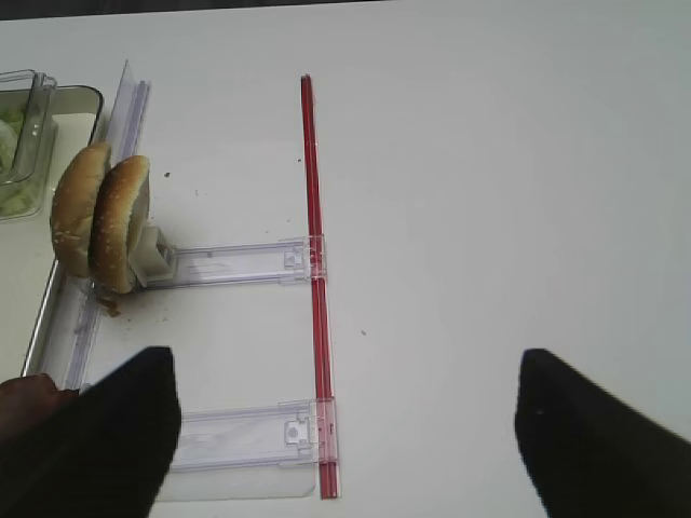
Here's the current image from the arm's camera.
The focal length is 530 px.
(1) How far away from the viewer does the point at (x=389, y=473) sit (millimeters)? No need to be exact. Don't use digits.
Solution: Three hundred fifteen millimetres
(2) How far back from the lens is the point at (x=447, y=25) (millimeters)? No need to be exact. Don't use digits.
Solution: Five hundred seventy-nine millimetres
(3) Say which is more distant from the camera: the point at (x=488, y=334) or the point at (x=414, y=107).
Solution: The point at (x=414, y=107)
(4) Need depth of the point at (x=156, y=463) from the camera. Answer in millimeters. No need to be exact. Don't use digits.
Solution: One hundred eight millimetres
